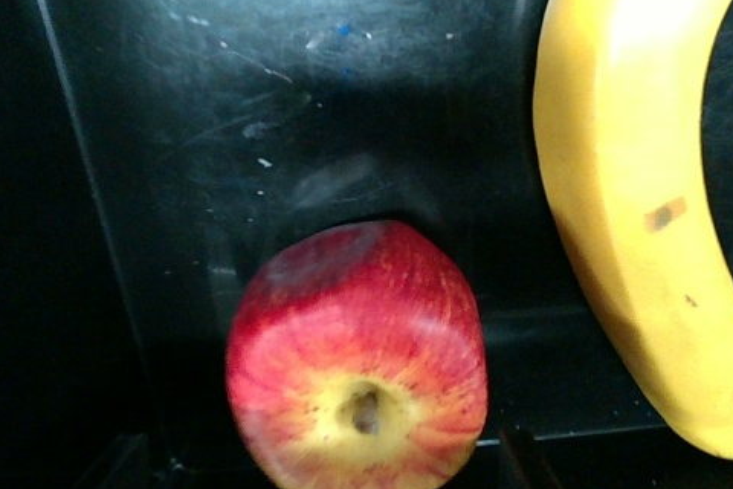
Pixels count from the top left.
If you're looking at the banana in the image and want to look at the red-yellow apple next, which way do you shift your gaze, left or right? Answer in JSON.
=> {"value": "left"}
If the arm jogs its gripper a bit to the right in the camera image, does that move it away from or toward the banana? Answer in JSON.
=> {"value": "toward"}
With y growing downward, would a filter keeping objects whose y is smaller than the y of the banana keep the red-yellow apple? Answer in JSON.
=> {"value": "no"}
